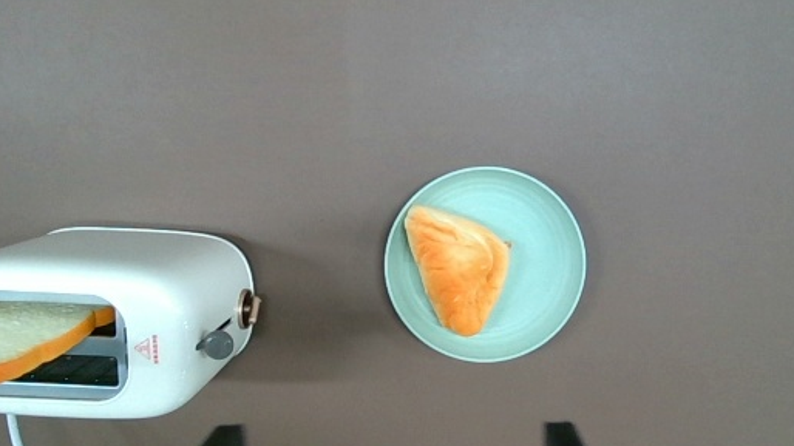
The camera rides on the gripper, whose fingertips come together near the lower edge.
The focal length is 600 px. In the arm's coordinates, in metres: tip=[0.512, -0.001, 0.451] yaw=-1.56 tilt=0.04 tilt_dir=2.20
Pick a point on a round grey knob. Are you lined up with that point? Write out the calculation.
Round grey knob: at (217, 344)
Going straight down, the gripper lands at: (445, 207)
Error right in the image ≈ -0.184 m
Error up in the image ≈ -0.094 m
Image right, in the arm's axes = (cos(yaw), sin(yaw)) = (cos(-1.56), sin(-1.56)) = (0.011, -1.000)
Image up, in the arm's axes = (-sin(yaw), cos(yaw)) = (1.000, 0.011)
Move = error right · image right + error up · image up = -0.184 · (0.011, -1.000) + (-0.094) · (1.000, 0.011) = (-0.096, 0.183) m
New position = tip + move = (0.512, -0.001) + (-0.096, 0.183) = (0.416, 0.182) m
Length of the move = √((-0.096)² + 0.183²) = 0.207 m
Lined up (within 0.02 m)? 0.207 ≥ 0.02, so no
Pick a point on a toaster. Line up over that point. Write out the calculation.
Toaster: at (178, 289)
Going straight down, the gripper lands at: (445, 207)
Error right in the image ≈ -0.209 m
Error up in the image ≈ -0.046 m
Image right, in the arm's axes = (cos(yaw), sin(yaw)) = (cos(-1.56), sin(-1.56)) = (0.011, -1.000)
Image up, in the arm's axes = (-sin(yaw), cos(yaw)) = (1.000, 0.011)
Move = error right · image right + error up · image up = -0.209 · (0.011, -1.000) + (-0.046) · (1.000, 0.011) = (-0.048, 0.208) m
New position = tip + move = (0.512, -0.001) + (-0.048, 0.208) = (0.464, 0.207) m
Length of the move = √((-0.048)² + 0.208²) = 0.213 m
Lined up to begin with (within 0.02 m)? 0.213 ≥ 0.02, so no
